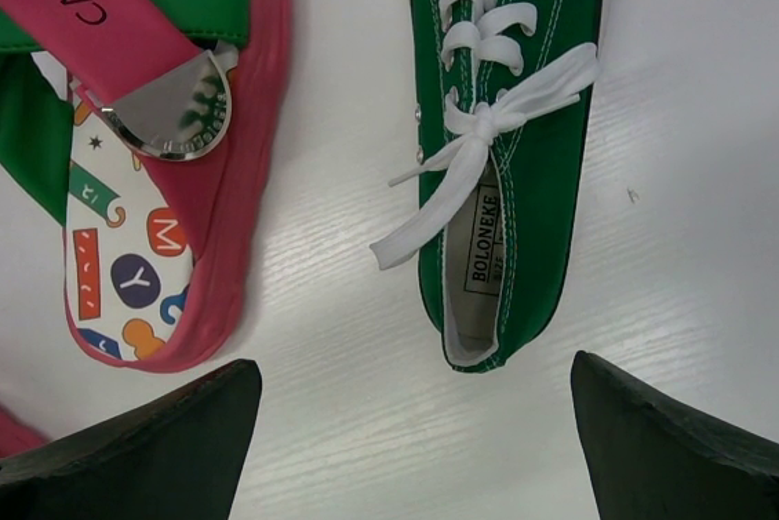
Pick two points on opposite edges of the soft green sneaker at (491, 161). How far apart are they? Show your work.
True span ≈ 6.8 cm
Endpoints: (420, 153), (580, 172)
Span in pixels = √((580 − 420)² + (172 − 153)²) = 161 px
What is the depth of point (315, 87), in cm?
26.9
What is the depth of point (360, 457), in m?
0.297
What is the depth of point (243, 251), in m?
0.278
